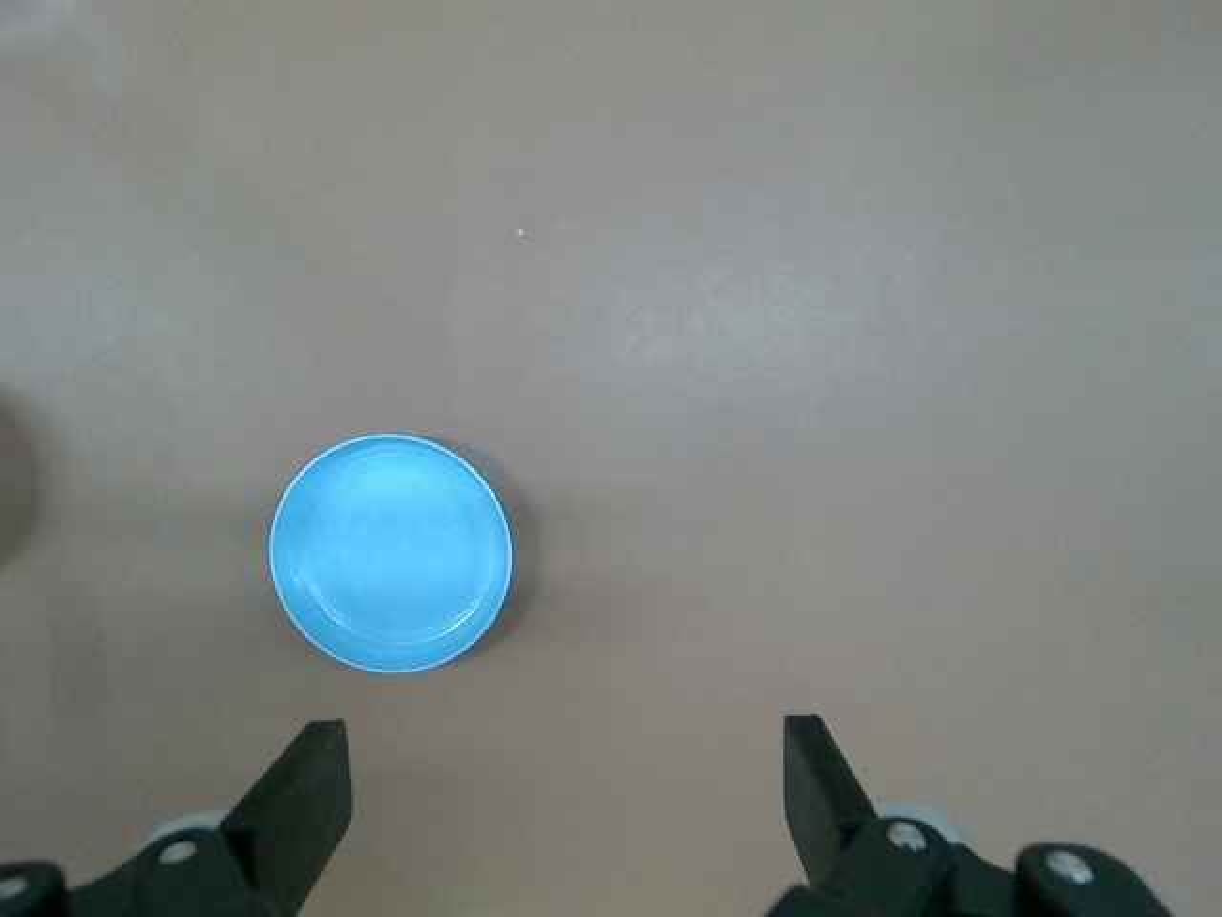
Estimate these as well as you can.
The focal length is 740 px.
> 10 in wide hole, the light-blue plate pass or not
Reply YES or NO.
YES
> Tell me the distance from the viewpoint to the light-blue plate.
Approx. 24.1 in
